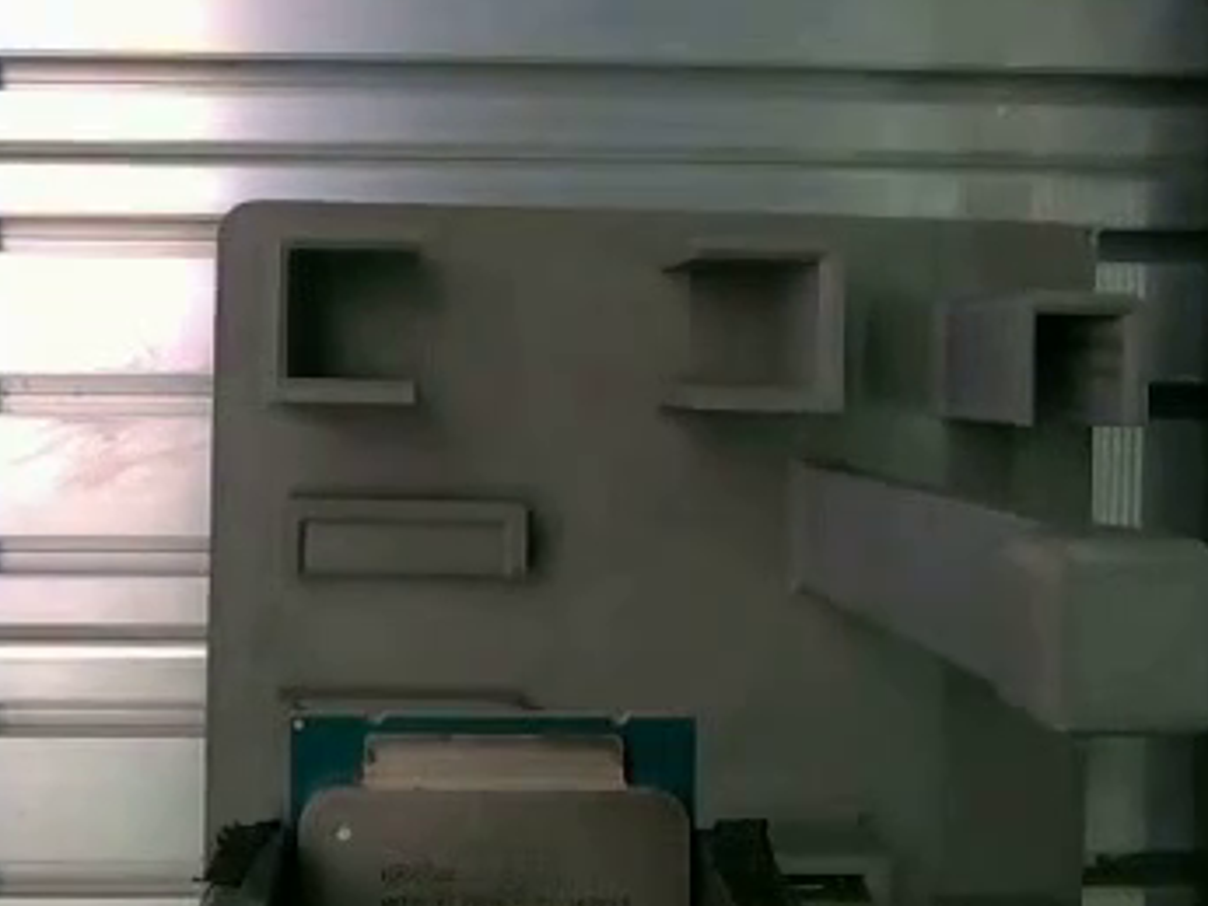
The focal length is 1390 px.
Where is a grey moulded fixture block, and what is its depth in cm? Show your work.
Pixel: (1027, 358)
Endpoints: (940, 358), (1146, 358)
Size in the image = 1146 - 940 = 206 px
Actual size: about 4.6 cm
Depth = focal length * actual size / size in the image = 1390 * 4.6 / 206 = 31.0 cm
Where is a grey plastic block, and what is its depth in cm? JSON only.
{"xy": [1090, 627], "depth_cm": 20.1}
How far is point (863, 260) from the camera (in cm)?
34.2
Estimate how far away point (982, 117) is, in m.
0.349
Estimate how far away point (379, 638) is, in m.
0.336
